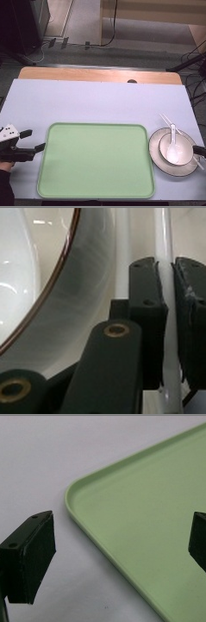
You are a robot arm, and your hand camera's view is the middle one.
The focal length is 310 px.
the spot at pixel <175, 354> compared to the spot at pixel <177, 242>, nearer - The spot at pixel <175, 354>.
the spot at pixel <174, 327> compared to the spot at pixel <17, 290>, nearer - The spot at pixel <174, 327>.
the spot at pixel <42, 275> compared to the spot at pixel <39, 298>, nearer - The spot at pixel <39, 298>.
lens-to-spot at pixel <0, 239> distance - 140mm.
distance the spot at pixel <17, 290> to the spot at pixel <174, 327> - 76mm.
